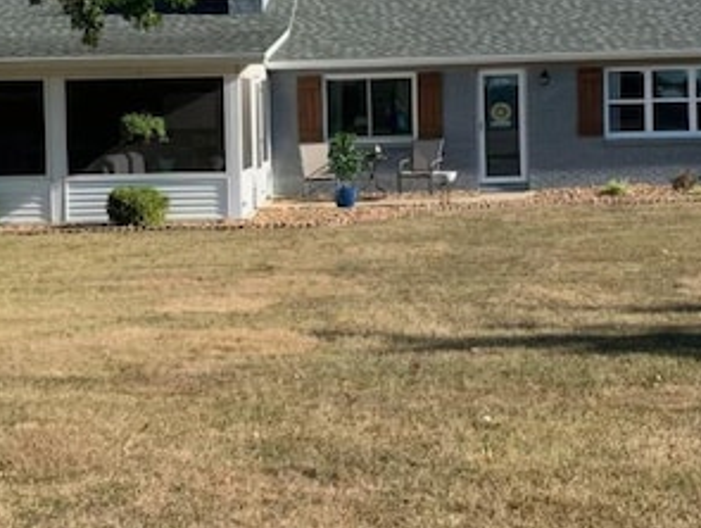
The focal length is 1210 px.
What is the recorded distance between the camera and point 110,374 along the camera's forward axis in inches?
298

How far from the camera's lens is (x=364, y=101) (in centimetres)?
2142

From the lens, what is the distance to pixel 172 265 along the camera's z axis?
13.1m

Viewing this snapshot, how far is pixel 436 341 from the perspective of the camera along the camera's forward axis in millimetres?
8336

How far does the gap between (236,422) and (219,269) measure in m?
6.32

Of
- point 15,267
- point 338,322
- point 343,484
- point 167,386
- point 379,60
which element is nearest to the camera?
point 343,484

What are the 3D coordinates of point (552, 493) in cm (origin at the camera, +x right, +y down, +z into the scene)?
(83, 93, 510)

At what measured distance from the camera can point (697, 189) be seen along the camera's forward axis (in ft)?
66.9

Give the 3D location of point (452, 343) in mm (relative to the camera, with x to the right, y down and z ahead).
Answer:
(685, 527, 8244)

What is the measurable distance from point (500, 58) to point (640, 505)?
1629cm

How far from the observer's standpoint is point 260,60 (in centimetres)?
1753

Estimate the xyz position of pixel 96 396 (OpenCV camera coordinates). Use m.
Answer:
(-1.45, 0.75, 7.00)

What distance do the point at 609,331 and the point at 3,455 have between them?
4.41 m

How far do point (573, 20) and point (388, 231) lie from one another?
8.42m

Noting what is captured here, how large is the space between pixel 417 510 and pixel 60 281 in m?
7.72

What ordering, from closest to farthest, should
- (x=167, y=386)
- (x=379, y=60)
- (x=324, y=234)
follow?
(x=167, y=386) → (x=324, y=234) → (x=379, y=60)

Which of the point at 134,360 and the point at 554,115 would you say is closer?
the point at 134,360

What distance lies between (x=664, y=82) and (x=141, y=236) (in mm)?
9934

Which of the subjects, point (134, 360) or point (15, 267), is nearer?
point (134, 360)

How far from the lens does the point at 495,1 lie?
76.7 feet

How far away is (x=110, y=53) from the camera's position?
17542 mm

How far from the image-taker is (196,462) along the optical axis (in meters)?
5.65
